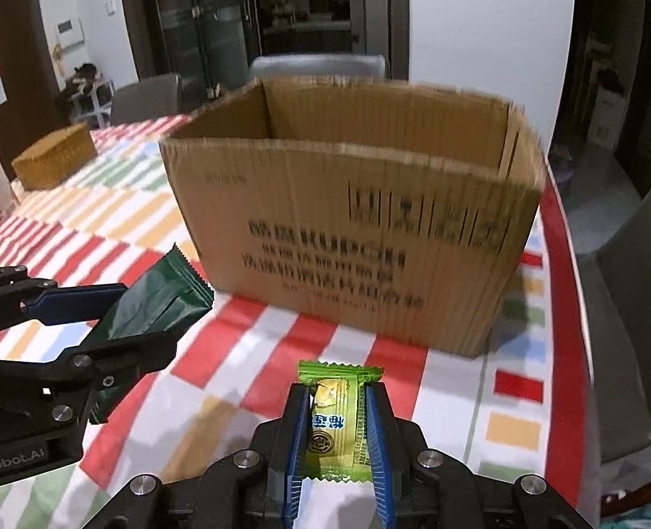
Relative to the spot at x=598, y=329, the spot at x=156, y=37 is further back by 100.2 cm.
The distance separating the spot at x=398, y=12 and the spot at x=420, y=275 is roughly 125.2 cm.
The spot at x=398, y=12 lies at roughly 99.9 cm from the camera.
